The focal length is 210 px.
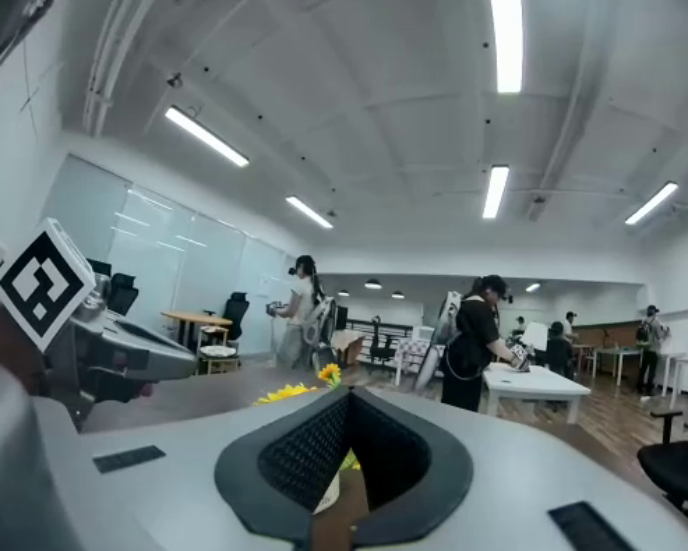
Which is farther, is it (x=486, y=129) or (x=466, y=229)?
(x=466, y=229)

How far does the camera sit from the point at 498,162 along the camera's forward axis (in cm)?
286.4

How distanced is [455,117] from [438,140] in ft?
1.644

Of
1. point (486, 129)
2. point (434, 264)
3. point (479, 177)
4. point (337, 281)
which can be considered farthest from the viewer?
point (337, 281)

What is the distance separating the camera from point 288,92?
2.476m

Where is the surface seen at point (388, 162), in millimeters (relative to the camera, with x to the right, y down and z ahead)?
(818, -2138, 3647)

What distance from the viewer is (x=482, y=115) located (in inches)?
85.68

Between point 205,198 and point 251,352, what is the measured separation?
11.227 ft

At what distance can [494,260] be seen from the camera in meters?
4.038

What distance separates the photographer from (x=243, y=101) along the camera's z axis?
2.606 m

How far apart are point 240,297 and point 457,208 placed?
5221 mm

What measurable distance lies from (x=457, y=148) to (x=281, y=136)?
3.042m

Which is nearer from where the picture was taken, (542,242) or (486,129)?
(486,129)

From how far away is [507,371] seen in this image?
1.259m

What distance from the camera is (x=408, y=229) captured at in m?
5.164

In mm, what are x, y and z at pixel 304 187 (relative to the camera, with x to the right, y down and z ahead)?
(-918, -2036, 4674)

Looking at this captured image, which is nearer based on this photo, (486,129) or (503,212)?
(486,129)

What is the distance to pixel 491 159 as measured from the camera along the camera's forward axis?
2862 millimetres

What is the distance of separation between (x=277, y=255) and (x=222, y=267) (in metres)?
1.511

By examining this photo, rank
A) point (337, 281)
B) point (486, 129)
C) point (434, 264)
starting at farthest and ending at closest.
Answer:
point (337, 281)
point (434, 264)
point (486, 129)

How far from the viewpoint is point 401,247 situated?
17.036ft

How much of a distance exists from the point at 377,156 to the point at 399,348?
3.469 m

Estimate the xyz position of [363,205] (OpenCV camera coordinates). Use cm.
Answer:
(49.5, -181.8, 531.3)
